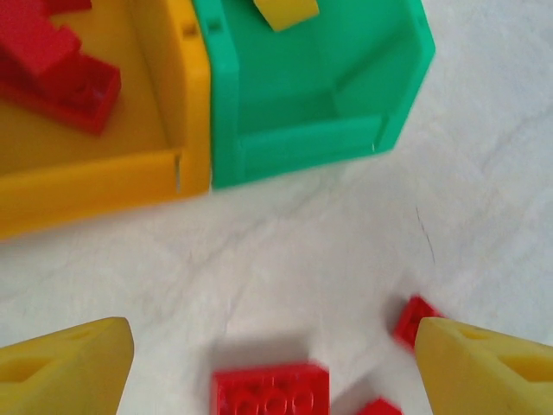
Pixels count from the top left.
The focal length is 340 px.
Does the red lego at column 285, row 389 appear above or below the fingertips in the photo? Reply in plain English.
The red lego at column 285, row 389 appears below the fingertips in the photo.
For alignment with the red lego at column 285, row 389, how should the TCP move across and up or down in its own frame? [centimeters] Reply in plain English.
Shift it 0.7 centimeters right and 9.7 centimeters down.
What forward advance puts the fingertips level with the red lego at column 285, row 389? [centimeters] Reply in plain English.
About 5.4 centimeters along the axis.
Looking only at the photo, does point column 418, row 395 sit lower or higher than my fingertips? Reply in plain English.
In the photo, point column 418, row 395 appears lower than the fingertips.
